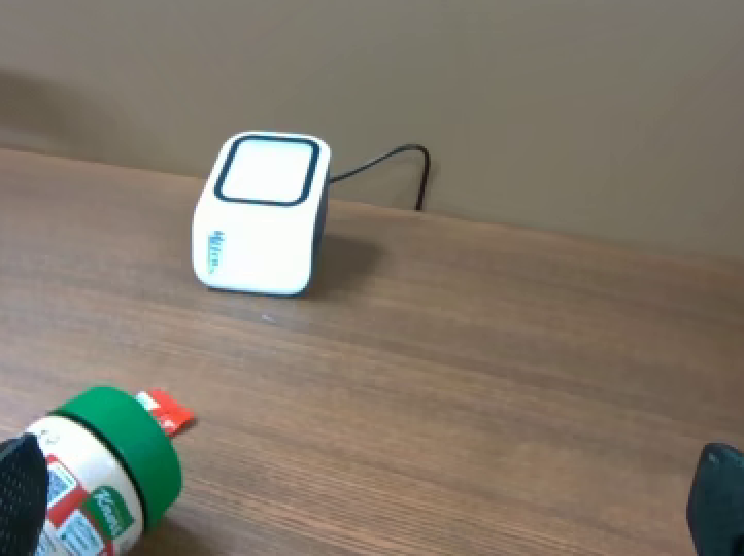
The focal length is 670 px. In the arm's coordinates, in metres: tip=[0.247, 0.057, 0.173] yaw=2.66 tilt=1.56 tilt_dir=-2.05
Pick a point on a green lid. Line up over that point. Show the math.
Green lid: at (102, 408)
Where the gripper would land: below the picture
Offset right in the picture ≈ -0.101 m
Offset up in the picture ≈ 0.135 m
Picture right, in the arm's axes = (cos(yaw), sin(yaw)) = (cos(2.66), sin(2.66)) = (-0.886, 0.463)
Picture up, in the arm's axes = (-sin(yaw), cos(yaw)) = (-0.463, -0.886)
Move = offset right * picture right + offset up * picture up = -0.101 * (-0.886, 0.463) + 0.135 * (-0.463, -0.886) = (0.027, -0.166) m
Target = tip + move = (0.247, 0.057) + (0.027, -0.166) = (0.274, -0.109) m
Length of the move = sqrt(0.027^2 + (-0.166)^2) = 0.168 m
Lined up already (within 0.02 m)? 0.168 >= 0.02, so no
